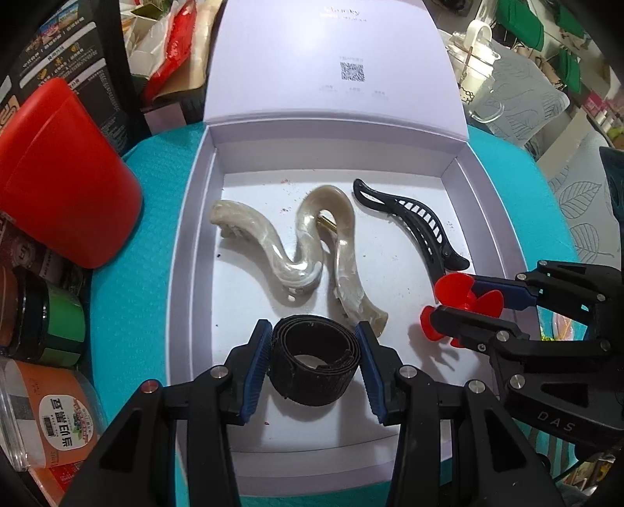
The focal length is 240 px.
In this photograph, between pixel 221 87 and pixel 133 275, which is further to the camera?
pixel 133 275

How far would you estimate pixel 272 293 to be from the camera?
156 mm

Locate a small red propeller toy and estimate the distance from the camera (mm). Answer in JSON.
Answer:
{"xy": [468, 302], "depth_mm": 114}

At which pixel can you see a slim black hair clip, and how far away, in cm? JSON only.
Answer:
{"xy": [417, 226], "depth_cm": 17.0}

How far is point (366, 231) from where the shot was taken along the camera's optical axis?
0.179m

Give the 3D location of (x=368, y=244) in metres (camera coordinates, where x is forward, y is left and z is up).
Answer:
(0.175, -0.043, 0.014)

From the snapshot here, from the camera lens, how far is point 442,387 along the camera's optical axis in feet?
0.227

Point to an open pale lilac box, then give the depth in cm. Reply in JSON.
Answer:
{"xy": [195, 241], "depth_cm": 12.9}

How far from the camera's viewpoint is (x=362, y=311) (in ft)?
0.414

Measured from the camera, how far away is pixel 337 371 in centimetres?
9.0

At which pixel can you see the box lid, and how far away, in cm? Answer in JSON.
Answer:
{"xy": [332, 62], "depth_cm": 13.7}

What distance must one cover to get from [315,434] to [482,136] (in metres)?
0.410

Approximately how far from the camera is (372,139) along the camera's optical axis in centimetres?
16.7

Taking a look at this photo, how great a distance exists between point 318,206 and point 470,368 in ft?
0.549

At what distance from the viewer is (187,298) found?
11.5 centimetres

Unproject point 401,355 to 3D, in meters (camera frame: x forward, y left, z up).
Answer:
(0.146, -0.062, -0.062)

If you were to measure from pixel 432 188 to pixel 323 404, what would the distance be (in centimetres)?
20.7

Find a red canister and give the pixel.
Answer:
(66, 175)

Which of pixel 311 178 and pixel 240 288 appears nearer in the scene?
pixel 240 288

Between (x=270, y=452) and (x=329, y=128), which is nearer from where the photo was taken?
(x=270, y=452)

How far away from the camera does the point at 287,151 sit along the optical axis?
17.4 cm

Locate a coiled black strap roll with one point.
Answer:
(314, 363)

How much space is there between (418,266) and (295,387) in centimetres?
13.0
